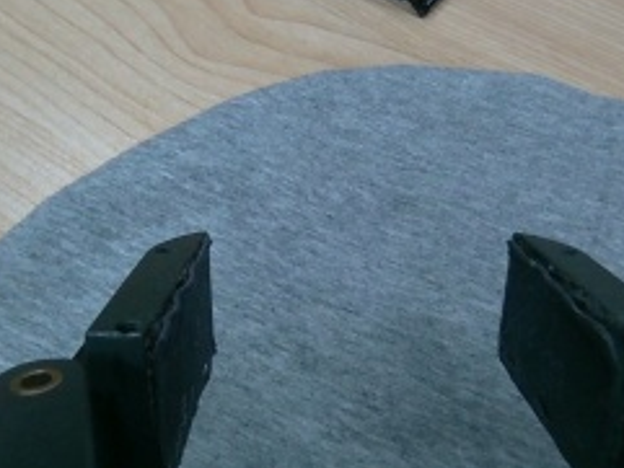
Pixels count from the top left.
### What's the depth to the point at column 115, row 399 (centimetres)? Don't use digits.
Seven centimetres

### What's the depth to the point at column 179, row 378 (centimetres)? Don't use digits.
Eight centimetres

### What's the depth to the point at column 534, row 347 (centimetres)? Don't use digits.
Nine centimetres

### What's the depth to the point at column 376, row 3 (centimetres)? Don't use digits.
Eighteen centimetres

